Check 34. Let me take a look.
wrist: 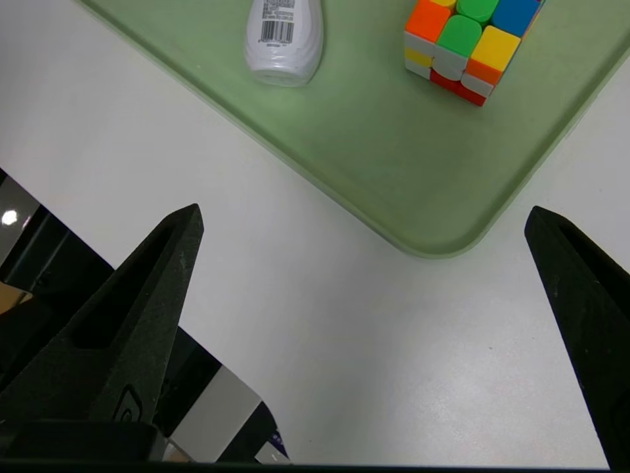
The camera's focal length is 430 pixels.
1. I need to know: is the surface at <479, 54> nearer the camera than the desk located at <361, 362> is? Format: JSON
{"value": true}
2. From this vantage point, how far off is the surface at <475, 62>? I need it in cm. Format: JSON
{"value_cm": 21.0}
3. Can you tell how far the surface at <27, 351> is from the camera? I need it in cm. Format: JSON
{"value_cm": 32.5}
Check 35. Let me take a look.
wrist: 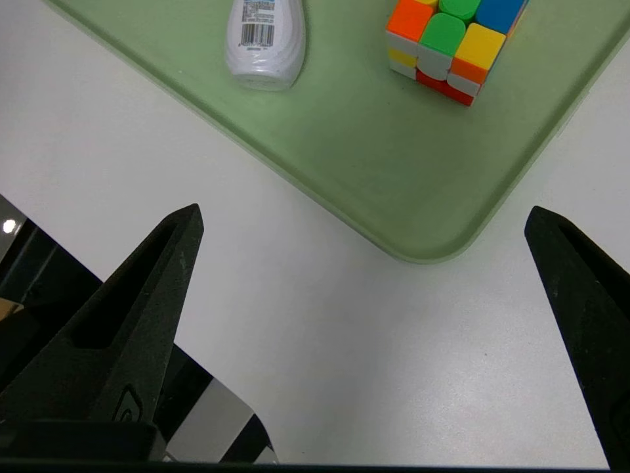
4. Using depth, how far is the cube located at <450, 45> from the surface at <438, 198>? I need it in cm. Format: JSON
{"value_cm": 8.9}
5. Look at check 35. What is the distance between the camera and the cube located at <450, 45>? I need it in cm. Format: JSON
{"value_cm": 20.3}
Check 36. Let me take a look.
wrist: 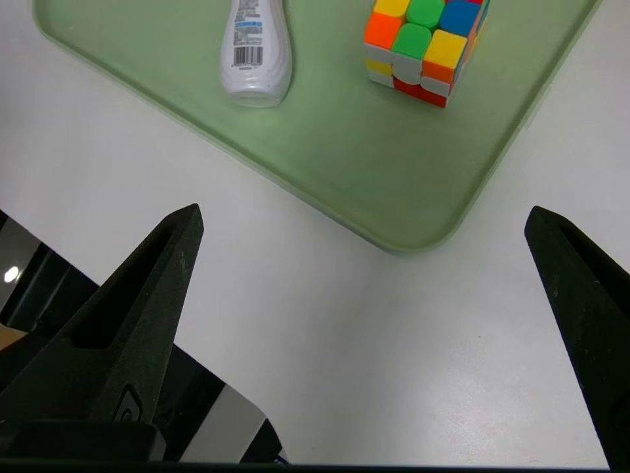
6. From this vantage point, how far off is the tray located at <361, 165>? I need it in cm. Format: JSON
{"value_cm": 28.9}
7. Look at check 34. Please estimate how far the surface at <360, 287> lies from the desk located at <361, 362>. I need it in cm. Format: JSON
{"value_cm": 5.0}
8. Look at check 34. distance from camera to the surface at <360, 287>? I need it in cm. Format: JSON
{"value_cm": 28.0}
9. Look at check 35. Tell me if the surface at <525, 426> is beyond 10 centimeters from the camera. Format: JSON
{"value": true}
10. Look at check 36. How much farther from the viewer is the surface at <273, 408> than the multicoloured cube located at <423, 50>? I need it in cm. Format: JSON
{"value_cm": 6.8}
